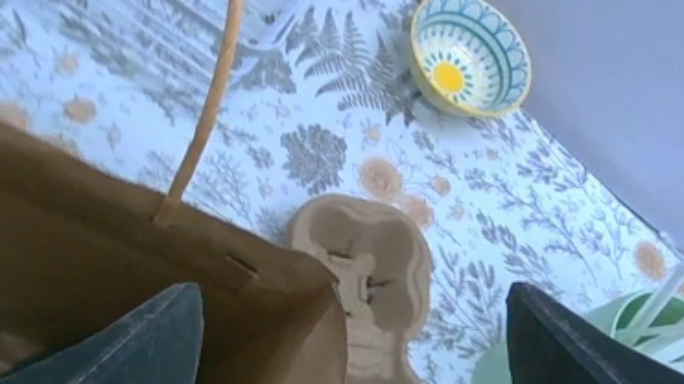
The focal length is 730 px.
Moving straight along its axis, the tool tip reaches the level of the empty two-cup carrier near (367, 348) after 15.5 centimetres.
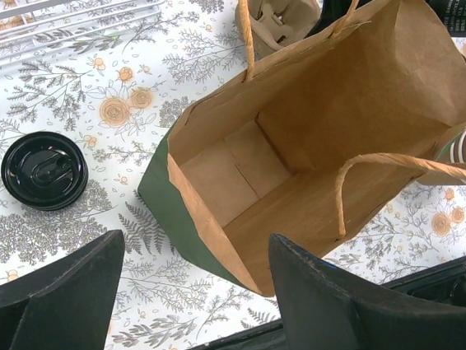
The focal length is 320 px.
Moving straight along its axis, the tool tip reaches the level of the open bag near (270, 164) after 26.5 centimetres.
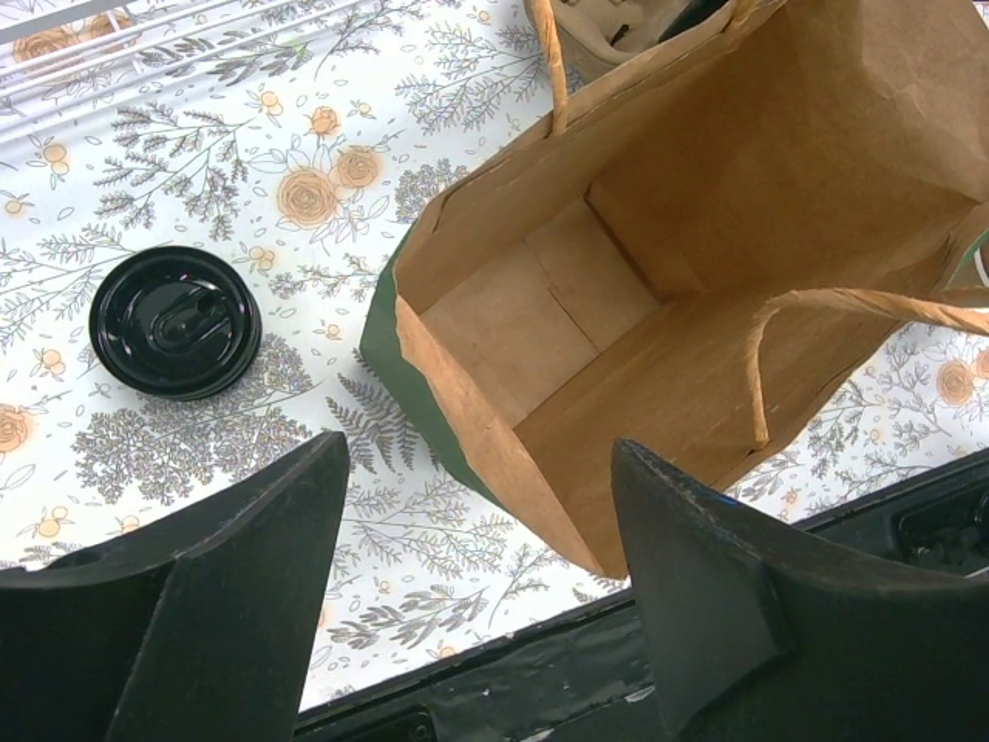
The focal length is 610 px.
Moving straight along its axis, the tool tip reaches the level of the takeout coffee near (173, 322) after 17.5 centimetres.
